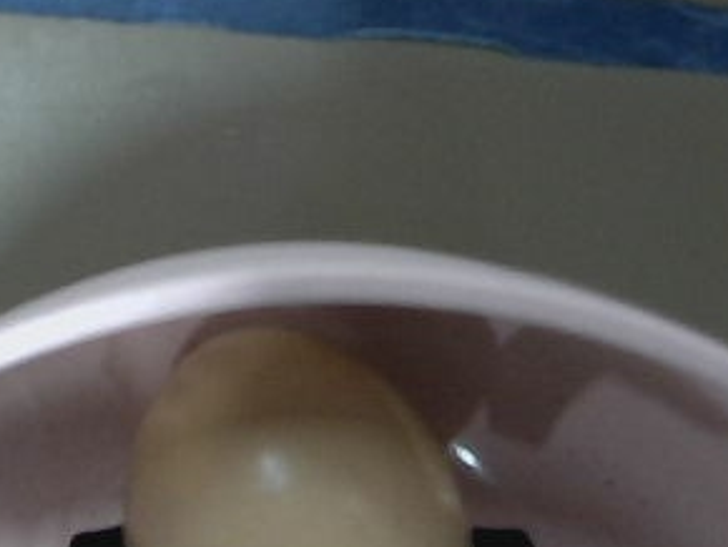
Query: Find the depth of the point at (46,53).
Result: 15.5 centimetres
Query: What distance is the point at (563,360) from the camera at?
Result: 16.3 centimetres
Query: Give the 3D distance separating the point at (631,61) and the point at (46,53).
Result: 8.2 centimetres
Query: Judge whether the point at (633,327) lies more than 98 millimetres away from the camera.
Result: yes
